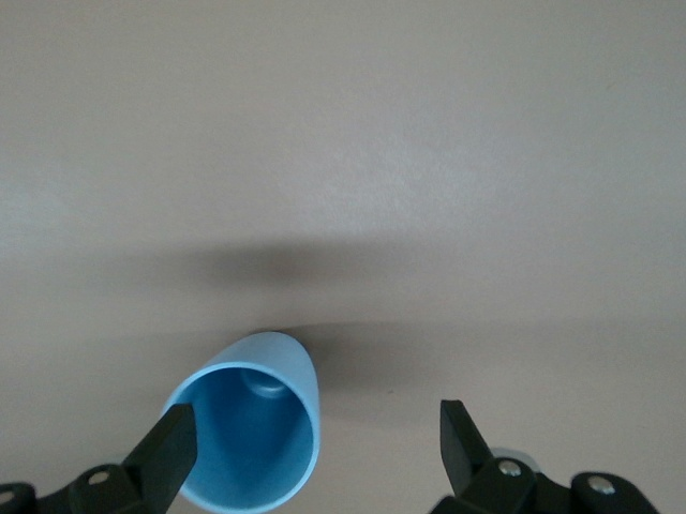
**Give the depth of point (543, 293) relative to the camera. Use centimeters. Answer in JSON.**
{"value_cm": 30.3}

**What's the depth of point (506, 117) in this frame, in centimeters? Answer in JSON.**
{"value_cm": 29.0}

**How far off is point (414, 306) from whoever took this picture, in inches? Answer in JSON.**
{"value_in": 11.9}

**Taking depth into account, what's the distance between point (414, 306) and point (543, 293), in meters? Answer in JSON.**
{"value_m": 0.096}

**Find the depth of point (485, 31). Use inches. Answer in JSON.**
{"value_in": 11.2}

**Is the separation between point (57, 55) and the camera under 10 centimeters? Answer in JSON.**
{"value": false}

